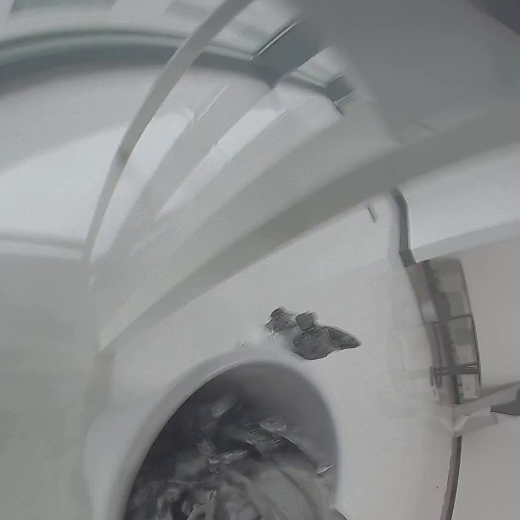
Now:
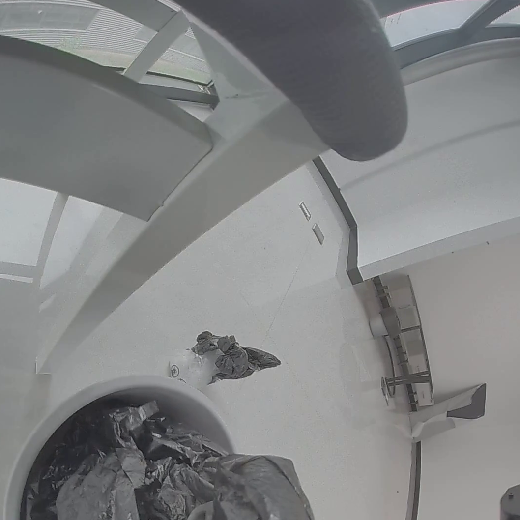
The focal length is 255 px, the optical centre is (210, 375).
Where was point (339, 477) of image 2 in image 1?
[388, 468]
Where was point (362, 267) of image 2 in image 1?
[415, 249]
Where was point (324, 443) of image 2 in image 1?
[377, 431]
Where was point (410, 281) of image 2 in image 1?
[461, 266]
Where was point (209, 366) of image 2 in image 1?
[284, 345]
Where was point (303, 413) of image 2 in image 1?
[360, 399]
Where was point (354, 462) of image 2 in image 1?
[402, 453]
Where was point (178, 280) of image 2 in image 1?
hidden
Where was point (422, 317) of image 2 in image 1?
[472, 305]
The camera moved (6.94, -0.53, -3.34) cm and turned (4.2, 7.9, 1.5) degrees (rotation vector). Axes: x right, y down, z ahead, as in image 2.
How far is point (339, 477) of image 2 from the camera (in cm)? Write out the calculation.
Match in image 1: (388, 468)
Lens distortion: too large to triangulate
Depth by eye ≈ 104.1 cm
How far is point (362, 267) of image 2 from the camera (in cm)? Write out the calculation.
Match in image 1: (415, 249)
Lens distortion: too large to triangulate
Depth by eye ≈ 163.5 cm
